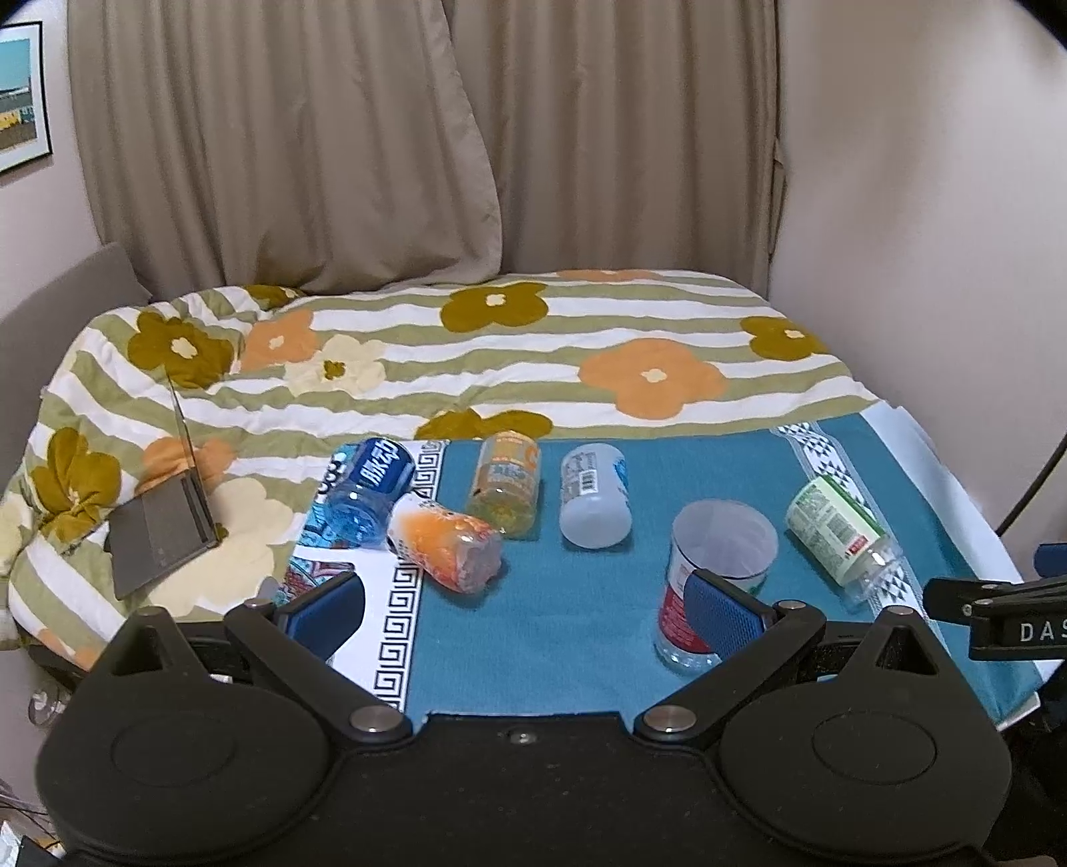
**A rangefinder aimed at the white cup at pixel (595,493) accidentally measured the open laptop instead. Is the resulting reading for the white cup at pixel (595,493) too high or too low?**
Too high.

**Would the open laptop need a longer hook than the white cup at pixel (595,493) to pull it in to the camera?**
Yes.

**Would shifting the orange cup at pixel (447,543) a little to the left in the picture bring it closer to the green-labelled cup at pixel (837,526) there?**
No.

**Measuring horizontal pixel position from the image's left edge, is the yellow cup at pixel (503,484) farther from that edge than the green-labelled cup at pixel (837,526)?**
No.

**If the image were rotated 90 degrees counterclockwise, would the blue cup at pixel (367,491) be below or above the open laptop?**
Above.

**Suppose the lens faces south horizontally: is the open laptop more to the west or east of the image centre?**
East.

